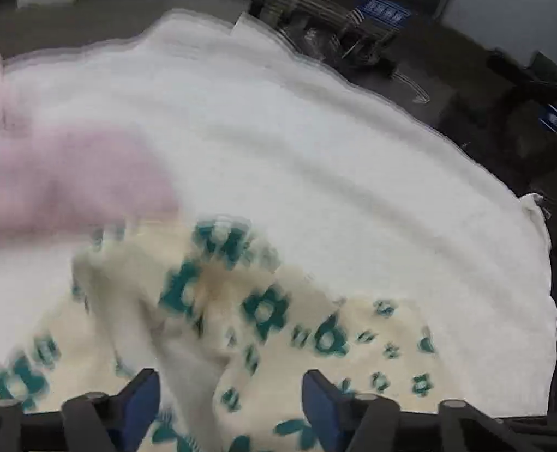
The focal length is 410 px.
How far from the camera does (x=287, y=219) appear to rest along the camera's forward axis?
0.345 m

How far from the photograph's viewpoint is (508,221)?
52.6 cm

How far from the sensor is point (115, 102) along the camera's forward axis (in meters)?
0.409

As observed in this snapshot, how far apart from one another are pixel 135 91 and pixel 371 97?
0.368m

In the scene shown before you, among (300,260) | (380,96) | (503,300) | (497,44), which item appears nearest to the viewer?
(300,260)

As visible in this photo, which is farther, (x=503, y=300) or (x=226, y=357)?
(x=503, y=300)

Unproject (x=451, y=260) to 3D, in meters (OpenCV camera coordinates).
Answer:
(0.180, 0.030, 0.393)

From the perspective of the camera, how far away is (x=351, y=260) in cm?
33.3

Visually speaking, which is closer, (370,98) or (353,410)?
(353,410)

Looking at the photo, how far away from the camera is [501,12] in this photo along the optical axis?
126.23 inches

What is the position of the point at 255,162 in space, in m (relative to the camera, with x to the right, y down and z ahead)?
(-0.022, -0.064, 0.399)

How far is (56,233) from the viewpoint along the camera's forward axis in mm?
245

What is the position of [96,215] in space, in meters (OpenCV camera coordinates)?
(-0.123, -0.010, 0.256)

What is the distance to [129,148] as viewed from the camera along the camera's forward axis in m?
0.300

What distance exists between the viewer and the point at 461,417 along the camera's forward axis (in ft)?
0.265

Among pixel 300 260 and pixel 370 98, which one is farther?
pixel 370 98

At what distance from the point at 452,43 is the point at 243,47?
1.935 metres

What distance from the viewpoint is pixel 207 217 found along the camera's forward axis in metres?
0.312

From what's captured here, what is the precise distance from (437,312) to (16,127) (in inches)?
15.74

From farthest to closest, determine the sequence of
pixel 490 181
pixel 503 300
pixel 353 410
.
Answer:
1. pixel 490 181
2. pixel 503 300
3. pixel 353 410

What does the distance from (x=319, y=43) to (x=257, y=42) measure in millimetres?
271

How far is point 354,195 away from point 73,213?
10.82 inches

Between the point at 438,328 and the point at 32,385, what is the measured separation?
29.6cm
